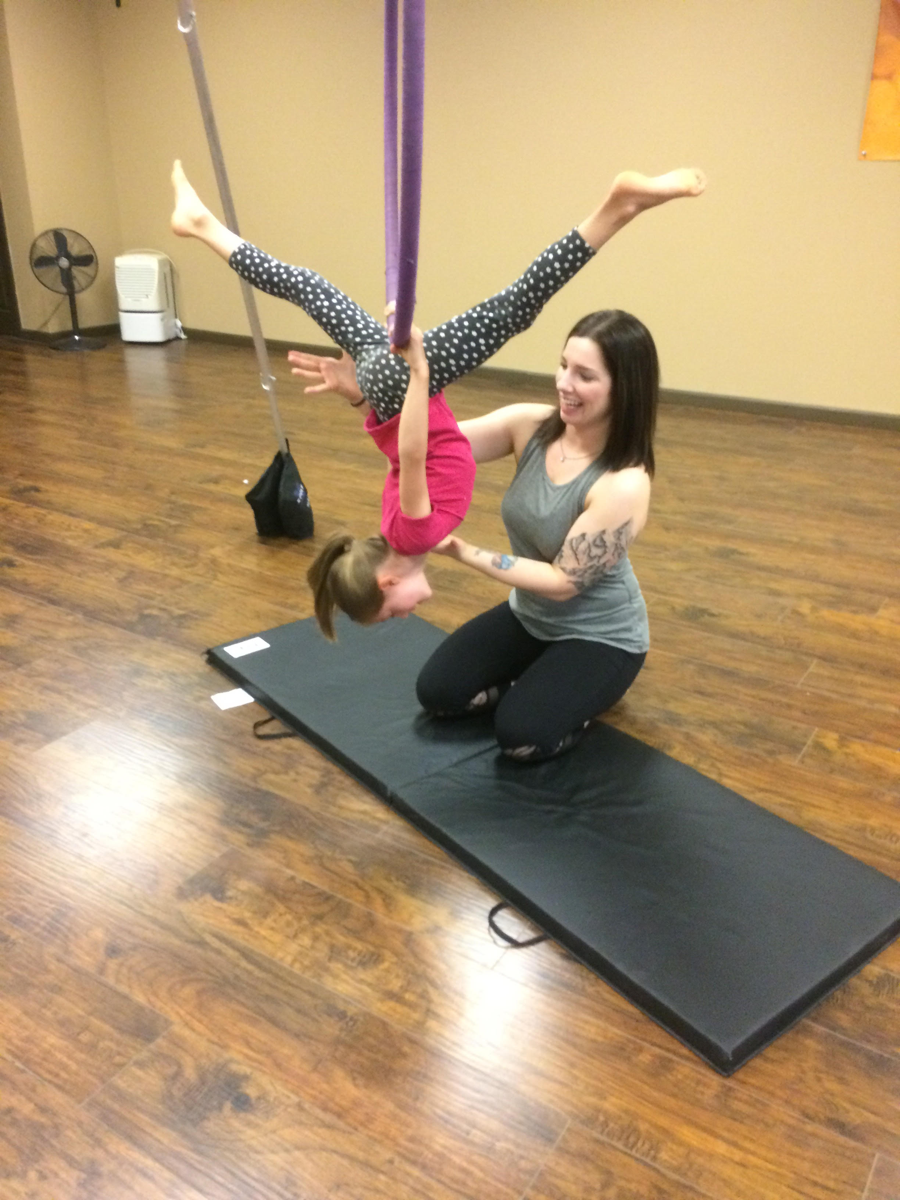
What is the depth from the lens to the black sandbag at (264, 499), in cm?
331.6
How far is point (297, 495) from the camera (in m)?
3.305
